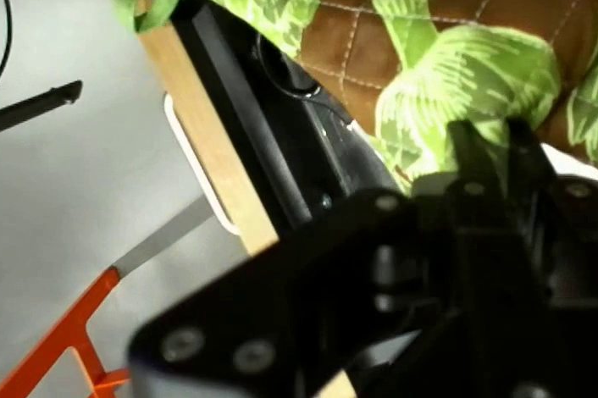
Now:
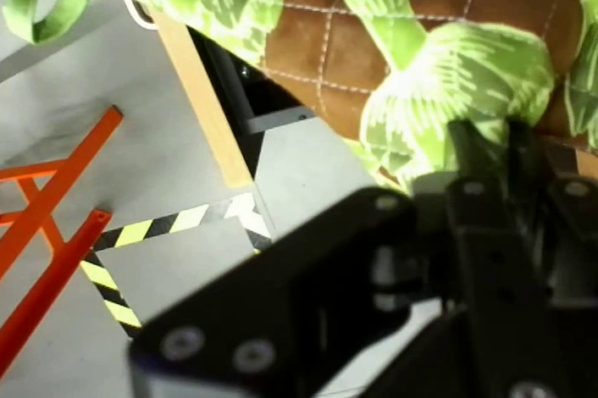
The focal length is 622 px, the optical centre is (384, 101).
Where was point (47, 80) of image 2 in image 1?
[174, 266]
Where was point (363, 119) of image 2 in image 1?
moved
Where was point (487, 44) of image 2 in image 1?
moved
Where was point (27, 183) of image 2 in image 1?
hidden
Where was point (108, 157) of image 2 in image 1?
hidden
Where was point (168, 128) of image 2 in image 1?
hidden
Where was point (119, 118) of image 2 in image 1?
hidden
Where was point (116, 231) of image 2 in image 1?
out of view
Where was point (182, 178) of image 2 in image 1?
hidden
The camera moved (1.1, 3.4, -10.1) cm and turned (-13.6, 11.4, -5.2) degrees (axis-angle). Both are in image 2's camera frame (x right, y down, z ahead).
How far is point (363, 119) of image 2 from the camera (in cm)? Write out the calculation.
Match in image 1: it moved, so can't triangulate
Depth ≈ 17.5 cm
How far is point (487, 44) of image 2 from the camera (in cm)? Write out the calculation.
Match in image 1: it moved, so can't triangulate
Depth ≈ 16.7 cm
